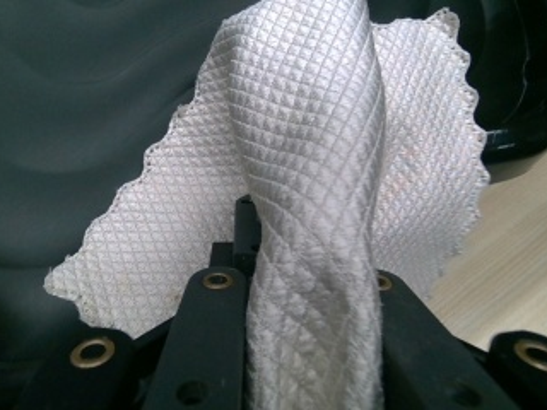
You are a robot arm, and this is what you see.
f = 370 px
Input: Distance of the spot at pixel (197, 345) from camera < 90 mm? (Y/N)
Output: Y.
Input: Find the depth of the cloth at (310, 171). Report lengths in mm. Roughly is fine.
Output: 77 mm.
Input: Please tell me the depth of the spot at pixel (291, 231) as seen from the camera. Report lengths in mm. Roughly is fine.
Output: 74 mm.
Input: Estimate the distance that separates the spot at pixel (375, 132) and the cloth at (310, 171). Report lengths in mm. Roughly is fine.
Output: 19 mm.
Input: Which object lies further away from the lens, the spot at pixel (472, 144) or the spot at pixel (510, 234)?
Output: The spot at pixel (510, 234).
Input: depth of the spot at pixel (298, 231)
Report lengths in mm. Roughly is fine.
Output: 74 mm.
